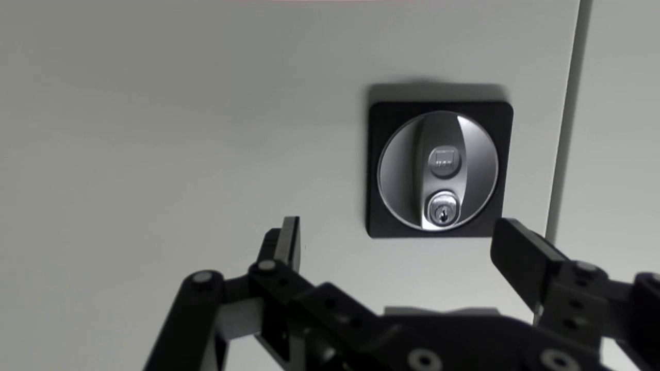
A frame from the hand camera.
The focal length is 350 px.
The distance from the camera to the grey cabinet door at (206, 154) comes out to 21.6 cm.
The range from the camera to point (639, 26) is 20.5 cm.
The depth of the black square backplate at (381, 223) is 22.4 cm.
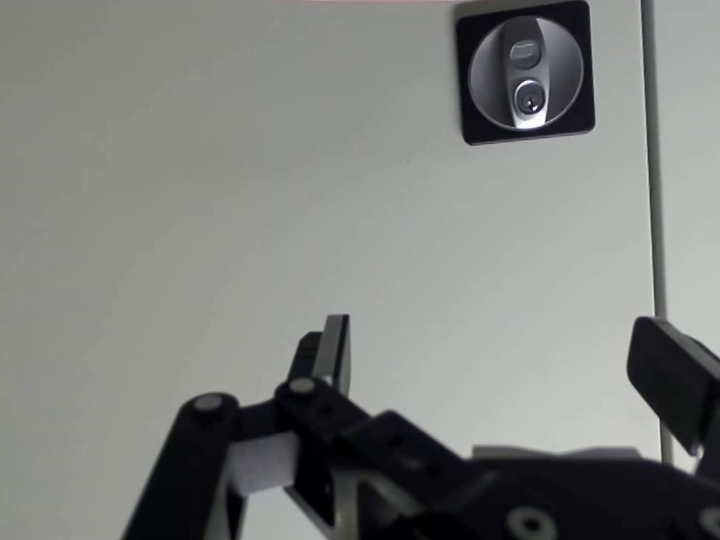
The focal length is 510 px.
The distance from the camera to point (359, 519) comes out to 9.5 cm.
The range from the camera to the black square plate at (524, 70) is 32.6 cm.
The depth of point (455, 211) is 35.7 cm.
